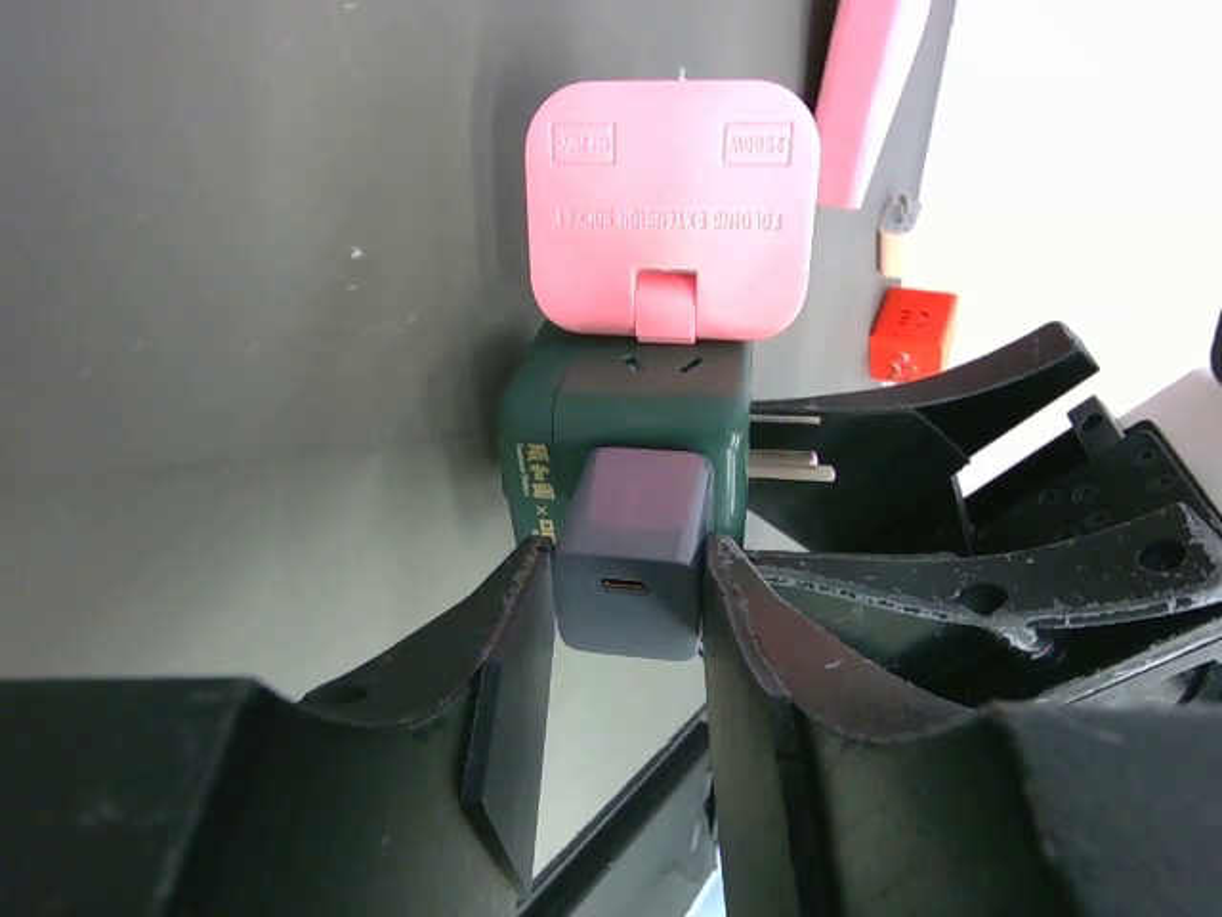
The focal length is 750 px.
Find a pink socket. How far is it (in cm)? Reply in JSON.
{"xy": [673, 190], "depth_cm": 16.4}
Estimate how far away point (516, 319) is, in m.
0.205
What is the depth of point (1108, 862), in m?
0.029
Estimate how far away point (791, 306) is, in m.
0.172
